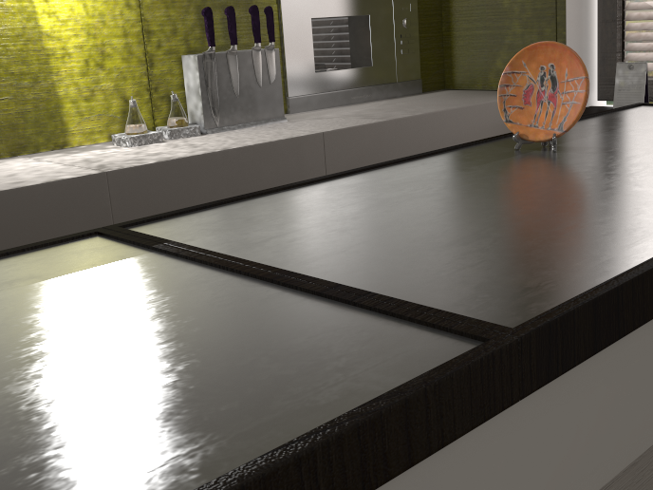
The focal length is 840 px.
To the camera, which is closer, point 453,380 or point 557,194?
point 453,380

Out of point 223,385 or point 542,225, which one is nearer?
point 223,385

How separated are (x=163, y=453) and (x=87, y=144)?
1940mm

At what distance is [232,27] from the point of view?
2.41 m

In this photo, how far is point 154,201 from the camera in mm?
1978

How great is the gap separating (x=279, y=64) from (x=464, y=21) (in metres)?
0.96

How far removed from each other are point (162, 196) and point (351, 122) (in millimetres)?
707

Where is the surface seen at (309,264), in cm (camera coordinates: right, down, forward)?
(-2, 2, 90)

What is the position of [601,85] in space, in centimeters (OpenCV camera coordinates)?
(99, -58, 297)

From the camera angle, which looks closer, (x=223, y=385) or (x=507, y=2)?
(x=223, y=385)

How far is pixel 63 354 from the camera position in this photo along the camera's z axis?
2.31ft

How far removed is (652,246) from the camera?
871 millimetres

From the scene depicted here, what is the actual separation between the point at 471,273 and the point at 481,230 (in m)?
0.17

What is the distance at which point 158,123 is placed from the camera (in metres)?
2.48

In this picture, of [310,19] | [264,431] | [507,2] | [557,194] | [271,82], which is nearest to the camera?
[264,431]

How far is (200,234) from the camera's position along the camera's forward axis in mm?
1070

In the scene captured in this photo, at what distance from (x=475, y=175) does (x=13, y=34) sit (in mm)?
1394

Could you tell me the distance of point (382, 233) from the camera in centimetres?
101

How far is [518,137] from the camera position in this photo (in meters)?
1.52

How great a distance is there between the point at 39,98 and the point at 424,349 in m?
1.84

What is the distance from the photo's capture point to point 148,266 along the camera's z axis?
944mm

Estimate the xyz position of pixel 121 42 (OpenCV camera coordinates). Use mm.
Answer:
(-568, -565, 2364)

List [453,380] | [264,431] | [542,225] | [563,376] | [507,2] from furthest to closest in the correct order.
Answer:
[507,2] → [542,225] → [563,376] → [453,380] → [264,431]
